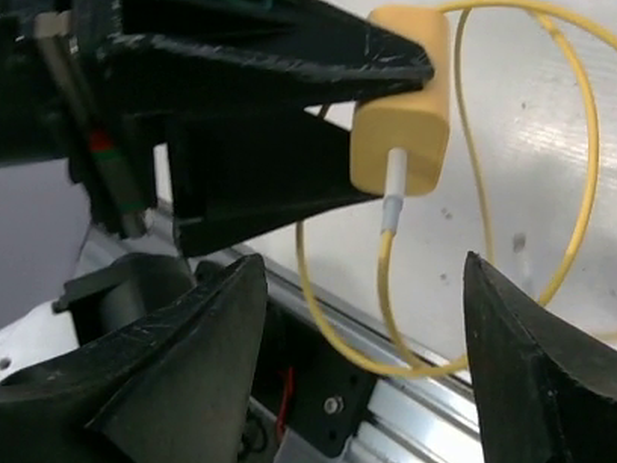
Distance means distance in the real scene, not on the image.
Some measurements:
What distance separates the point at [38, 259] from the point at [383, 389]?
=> 414 mm
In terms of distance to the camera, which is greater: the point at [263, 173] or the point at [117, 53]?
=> the point at [263, 173]
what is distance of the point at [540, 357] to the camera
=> 83 mm
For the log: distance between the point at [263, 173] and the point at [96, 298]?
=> 200 mm
